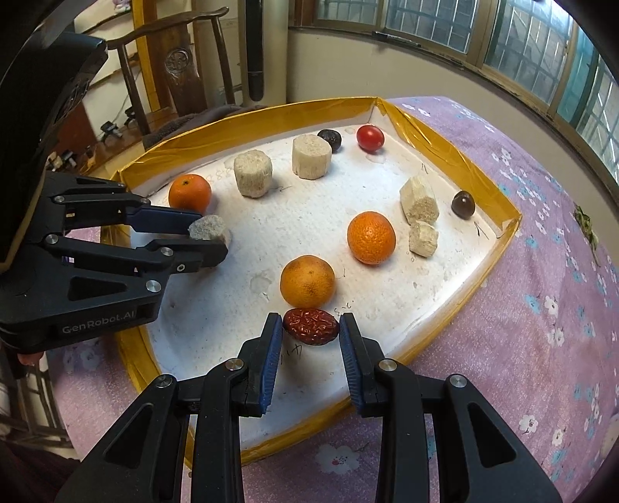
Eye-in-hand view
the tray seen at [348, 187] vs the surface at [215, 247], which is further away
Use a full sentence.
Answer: Checking the tray seen at [348, 187] against the surface at [215, 247], the farther from the camera turns out to be the tray seen at [348, 187].
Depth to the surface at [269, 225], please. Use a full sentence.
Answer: Looking through the camera, the surface at [269, 225] is about 17.3 cm away.
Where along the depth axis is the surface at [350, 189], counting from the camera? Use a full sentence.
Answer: The surface at [350, 189] appears at a camera distance of 20.1 cm.
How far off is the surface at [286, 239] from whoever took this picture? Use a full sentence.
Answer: The range from the camera to the surface at [286, 239] is 16.8 cm.
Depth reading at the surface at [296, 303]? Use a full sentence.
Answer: The range from the camera to the surface at [296, 303] is 12.7 cm.
